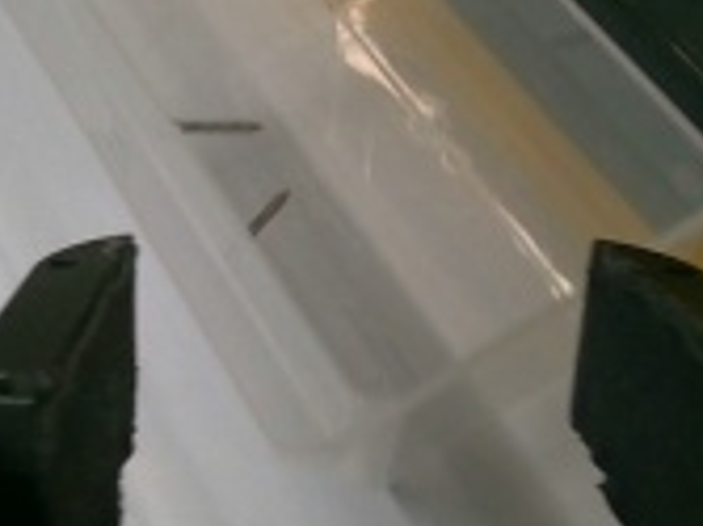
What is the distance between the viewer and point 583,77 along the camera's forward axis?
165mm

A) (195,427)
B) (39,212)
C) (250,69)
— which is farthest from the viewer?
(250,69)

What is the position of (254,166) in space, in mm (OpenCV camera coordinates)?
(-27, -27, 252)

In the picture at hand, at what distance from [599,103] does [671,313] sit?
8.5 cm

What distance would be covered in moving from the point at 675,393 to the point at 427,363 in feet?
0.49

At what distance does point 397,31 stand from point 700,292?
0.15 m

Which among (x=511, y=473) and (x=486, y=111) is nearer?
(x=511, y=473)

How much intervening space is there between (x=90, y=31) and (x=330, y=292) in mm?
111

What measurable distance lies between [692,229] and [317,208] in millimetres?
124

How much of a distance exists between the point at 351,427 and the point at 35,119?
0.17m

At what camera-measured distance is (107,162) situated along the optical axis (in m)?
0.14

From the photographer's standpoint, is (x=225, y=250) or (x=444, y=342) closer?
(x=225, y=250)

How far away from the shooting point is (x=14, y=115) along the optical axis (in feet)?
0.84

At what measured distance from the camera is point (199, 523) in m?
0.21

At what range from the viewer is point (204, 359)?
9.05 inches

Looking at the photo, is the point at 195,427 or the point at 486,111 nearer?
the point at 195,427

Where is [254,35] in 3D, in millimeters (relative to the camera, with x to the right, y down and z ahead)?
(-29, -68, 269)

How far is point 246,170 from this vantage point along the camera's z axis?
252 mm

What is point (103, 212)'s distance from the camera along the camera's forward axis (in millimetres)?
245

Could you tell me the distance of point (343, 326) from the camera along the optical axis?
0.23 m

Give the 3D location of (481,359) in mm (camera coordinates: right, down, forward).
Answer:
(18, 14, 132)

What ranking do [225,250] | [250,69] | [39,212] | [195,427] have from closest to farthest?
[225,250], [195,427], [39,212], [250,69]

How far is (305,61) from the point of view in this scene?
10.48 inches
